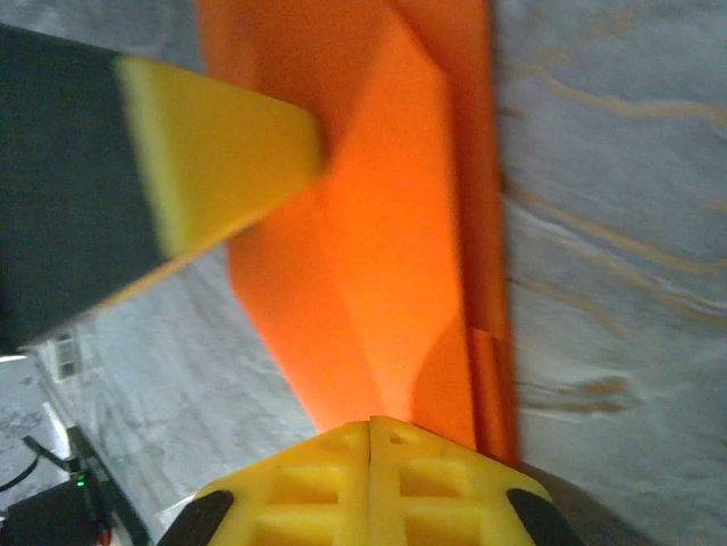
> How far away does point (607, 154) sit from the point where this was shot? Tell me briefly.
The distance between the lens and point (607, 154) is 0.061 metres.
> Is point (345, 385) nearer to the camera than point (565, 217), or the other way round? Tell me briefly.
Between point (565, 217) and point (345, 385), the one that comes first in depth is point (565, 217).
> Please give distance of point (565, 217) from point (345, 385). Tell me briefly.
The segment joining point (565, 217) and point (345, 385) has a length of 0.066 metres.
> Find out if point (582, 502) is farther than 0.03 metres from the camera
yes
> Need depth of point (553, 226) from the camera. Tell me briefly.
Point (553, 226) has a depth from the camera of 0.069 metres.
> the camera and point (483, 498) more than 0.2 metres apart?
no
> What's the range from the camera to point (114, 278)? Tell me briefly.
Point (114, 278) lies at roughly 0.080 metres from the camera.
